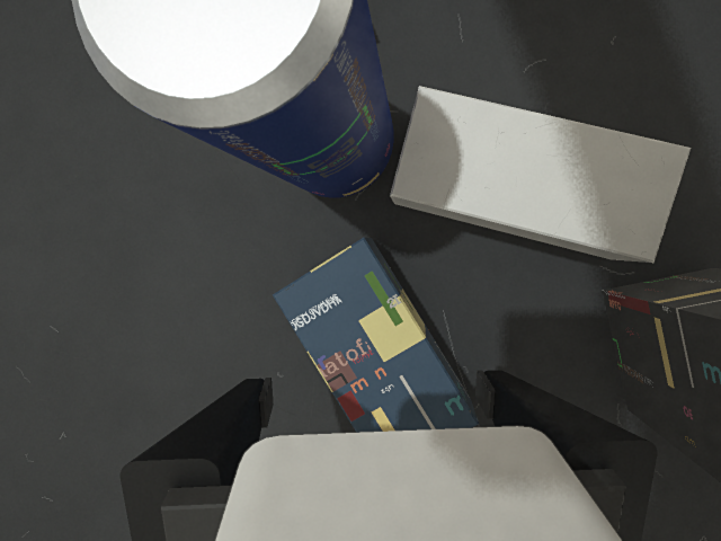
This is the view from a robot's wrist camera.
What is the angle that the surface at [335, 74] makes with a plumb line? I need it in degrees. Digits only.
0
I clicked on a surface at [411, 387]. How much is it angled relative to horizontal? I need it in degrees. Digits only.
0
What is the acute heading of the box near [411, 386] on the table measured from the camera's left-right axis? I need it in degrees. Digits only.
58
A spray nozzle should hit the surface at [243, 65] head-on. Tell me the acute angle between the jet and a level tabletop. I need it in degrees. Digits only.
90
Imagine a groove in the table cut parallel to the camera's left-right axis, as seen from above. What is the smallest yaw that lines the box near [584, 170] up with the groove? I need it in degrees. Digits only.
15
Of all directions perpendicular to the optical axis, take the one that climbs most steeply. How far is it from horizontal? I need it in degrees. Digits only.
8
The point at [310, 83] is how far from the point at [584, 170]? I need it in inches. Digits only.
5
